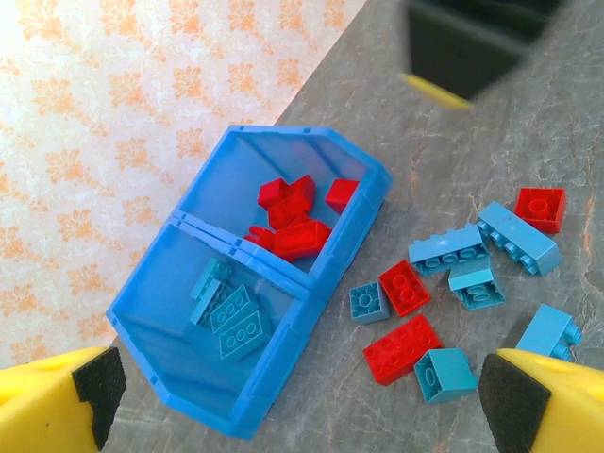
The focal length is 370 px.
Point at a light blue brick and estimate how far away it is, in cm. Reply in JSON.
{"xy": [444, 372], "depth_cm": 28.0}
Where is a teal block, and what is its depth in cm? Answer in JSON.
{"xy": [240, 306], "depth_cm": 45.7}
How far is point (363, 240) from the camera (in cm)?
42.5
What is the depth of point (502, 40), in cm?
14.7
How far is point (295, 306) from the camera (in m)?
0.36
